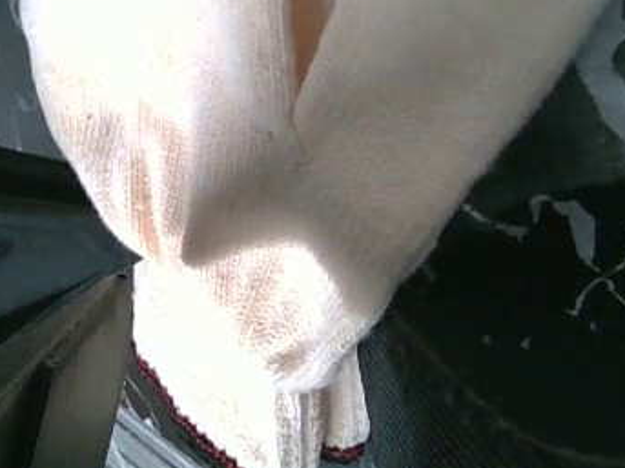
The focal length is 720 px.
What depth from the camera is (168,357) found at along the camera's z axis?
7.58 inches

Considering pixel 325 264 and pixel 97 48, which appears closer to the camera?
pixel 325 264

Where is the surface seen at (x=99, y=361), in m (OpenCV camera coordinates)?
(-0.034, 0.020, 0.113)

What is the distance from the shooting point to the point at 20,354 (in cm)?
9.5

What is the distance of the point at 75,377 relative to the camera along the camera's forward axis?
3.87 inches

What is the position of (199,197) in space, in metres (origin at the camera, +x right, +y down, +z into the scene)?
(-0.023, -0.008, 0.145)

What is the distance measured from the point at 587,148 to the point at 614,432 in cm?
4.5

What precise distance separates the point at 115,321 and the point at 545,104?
7.9 cm

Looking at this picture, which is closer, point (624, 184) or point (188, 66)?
point (624, 184)

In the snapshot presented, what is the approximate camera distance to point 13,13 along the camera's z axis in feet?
0.668

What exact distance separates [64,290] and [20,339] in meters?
0.083

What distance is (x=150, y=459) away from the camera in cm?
32.8

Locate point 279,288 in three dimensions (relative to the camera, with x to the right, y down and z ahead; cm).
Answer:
(-0.7, 1.1, 14.2)

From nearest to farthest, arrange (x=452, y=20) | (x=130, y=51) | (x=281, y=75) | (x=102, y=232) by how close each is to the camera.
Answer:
1. (x=452, y=20)
2. (x=281, y=75)
3. (x=130, y=51)
4. (x=102, y=232)

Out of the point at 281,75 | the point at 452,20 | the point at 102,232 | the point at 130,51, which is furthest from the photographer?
the point at 102,232

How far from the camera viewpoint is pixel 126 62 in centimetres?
14.9

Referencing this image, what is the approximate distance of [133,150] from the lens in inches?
6.23

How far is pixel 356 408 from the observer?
16.6 cm

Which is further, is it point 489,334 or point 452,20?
point 489,334

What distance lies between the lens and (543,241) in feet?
0.381

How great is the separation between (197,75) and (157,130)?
0.022 m

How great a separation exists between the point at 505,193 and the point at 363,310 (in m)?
0.031
